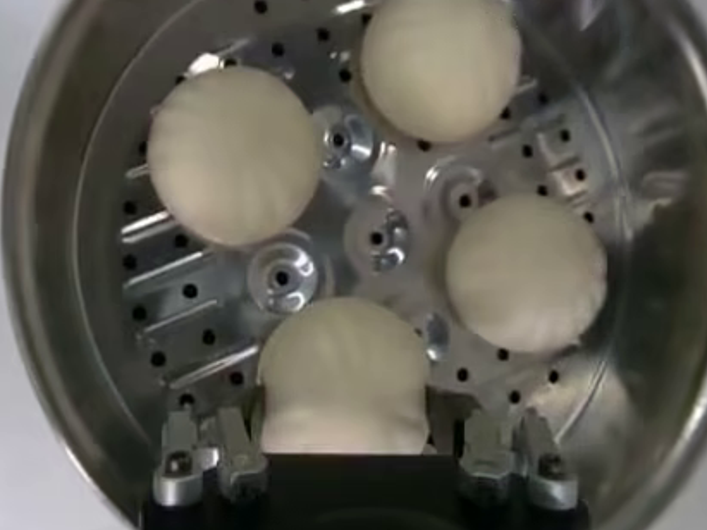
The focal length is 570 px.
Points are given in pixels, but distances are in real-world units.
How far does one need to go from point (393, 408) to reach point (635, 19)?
196 millimetres

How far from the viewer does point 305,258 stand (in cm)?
26.2

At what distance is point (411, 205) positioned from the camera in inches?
10.89

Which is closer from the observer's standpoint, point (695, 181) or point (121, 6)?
point (121, 6)

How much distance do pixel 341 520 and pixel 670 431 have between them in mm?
160

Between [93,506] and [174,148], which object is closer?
[174,148]

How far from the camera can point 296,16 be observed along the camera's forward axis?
0.271m

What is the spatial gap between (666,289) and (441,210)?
4.14 inches

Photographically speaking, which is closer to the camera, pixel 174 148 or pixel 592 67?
pixel 174 148

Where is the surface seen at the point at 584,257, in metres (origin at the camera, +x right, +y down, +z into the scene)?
(0.098, -0.003, 0.250)

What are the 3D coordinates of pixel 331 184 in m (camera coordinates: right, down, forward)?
(-0.011, -0.037, 0.267)

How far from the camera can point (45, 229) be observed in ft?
0.633

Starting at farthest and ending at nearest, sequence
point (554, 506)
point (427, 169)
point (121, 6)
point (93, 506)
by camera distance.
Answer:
point (93, 506) → point (427, 169) → point (121, 6) → point (554, 506)

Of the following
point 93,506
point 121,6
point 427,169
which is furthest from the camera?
point 93,506

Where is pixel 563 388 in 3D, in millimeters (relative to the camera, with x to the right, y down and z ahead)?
(102, 60, 284)

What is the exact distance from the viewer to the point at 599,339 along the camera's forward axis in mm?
283

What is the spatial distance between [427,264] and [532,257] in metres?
0.049

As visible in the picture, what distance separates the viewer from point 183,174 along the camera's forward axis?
21.9cm

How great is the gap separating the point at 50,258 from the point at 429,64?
0.172 metres

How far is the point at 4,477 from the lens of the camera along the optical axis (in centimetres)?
36.0

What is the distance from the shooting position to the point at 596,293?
25.7 cm

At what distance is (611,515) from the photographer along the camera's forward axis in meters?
0.232

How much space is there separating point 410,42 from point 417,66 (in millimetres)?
11
